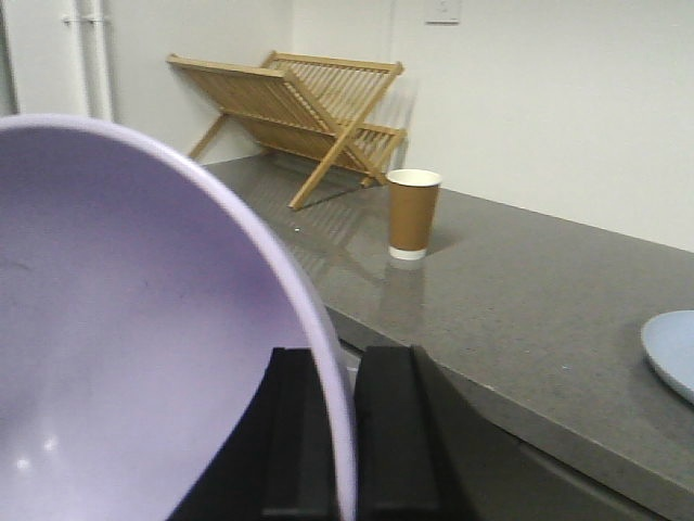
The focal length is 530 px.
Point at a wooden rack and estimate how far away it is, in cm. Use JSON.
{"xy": [305, 105], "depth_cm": 104.5}
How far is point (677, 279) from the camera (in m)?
0.831
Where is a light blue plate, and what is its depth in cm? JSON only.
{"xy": [668, 331], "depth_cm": 64.9}
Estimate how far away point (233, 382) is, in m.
0.151
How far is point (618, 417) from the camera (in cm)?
53.5
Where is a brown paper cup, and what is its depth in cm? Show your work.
Position in the image: (413, 187)
Endpoints: (413, 169), (413, 259)
Size in the image = 259 − 169 = 90 px
Real size ≈ 14.8 cm
Depth = focal length × real size ÷ size in the image = 530 × 14.8 ÷ 90 = 87.2 cm
